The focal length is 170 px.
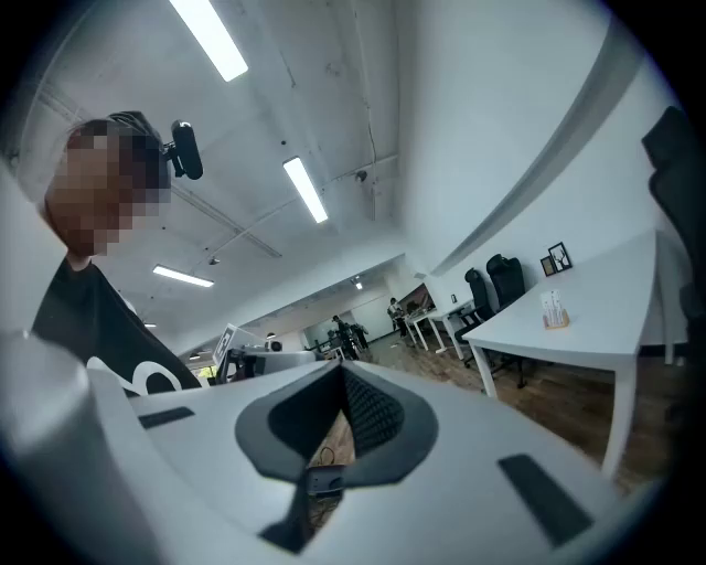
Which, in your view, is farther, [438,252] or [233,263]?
[233,263]

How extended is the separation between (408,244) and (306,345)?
156.06 inches

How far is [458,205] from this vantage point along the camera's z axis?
149.8 cm

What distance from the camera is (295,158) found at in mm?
1406

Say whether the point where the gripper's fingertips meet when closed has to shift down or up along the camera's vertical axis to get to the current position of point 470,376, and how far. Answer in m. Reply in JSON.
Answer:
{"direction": "down", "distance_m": 1.086}

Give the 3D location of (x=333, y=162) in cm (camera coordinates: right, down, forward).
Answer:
(-20.3, -163.5, 203.5)

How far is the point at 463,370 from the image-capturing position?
1775 mm

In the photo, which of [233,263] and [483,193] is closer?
[483,193]

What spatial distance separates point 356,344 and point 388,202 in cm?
387.8

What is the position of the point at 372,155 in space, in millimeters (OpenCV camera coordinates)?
(305, -1605, 1832)

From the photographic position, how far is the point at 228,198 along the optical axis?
1.949 m

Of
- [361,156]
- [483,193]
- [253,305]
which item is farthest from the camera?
[253,305]

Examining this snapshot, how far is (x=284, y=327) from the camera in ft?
16.363

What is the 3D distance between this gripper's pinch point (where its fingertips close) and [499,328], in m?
1.068

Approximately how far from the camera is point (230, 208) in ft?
6.883

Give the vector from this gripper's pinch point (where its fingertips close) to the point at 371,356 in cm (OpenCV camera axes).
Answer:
(66.7, 215.8, 446.3)

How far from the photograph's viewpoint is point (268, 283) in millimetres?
3652

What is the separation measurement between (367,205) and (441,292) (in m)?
2.244

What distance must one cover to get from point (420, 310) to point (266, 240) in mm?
3632

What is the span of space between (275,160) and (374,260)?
2.470 meters

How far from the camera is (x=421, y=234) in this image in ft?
8.618

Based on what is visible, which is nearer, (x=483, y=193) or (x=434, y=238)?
(x=483, y=193)

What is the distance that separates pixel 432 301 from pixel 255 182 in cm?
380.7

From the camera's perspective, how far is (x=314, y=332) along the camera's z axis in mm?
4905

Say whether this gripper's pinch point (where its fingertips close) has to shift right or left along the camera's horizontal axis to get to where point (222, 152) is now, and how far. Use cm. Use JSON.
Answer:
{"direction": "left", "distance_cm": 145.5}

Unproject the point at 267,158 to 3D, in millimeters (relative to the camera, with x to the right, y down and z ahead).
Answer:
(-1014, -1536, 1704)

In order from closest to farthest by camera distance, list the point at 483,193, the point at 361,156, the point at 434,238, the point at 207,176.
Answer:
the point at 483,193 < the point at 207,176 < the point at 361,156 < the point at 434,238
